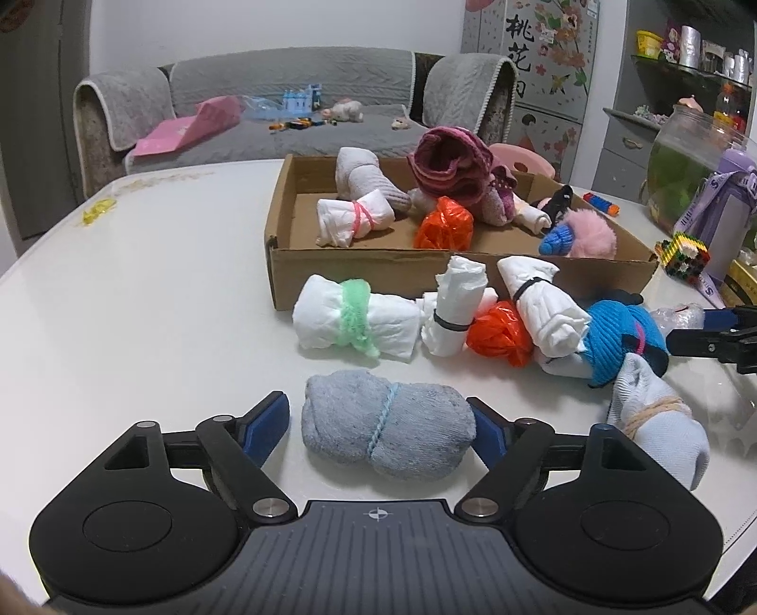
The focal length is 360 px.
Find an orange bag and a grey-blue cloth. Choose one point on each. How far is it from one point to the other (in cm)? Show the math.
Orange bag: at (448, 227), depth: about 23.6 cm
Grey-blue cloth: at (416, 432), depth: about 11.8 cm
Gap across the image: about 10.9 cm
Depth gap = 23.6 - 11.8 = 11.8 cm
Straight-line distance = sqrt(gap across the image^2 + depth gap^2) = sqrt(10.9^2 + 11.8^2) = 16.1 cm
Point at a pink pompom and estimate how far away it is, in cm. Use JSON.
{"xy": [595, 238], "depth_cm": 26.8}
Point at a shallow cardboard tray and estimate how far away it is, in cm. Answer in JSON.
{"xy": [384, 259], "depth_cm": 19.8}
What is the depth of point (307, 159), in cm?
35.5
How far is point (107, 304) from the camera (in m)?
0.213
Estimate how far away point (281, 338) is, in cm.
20.5
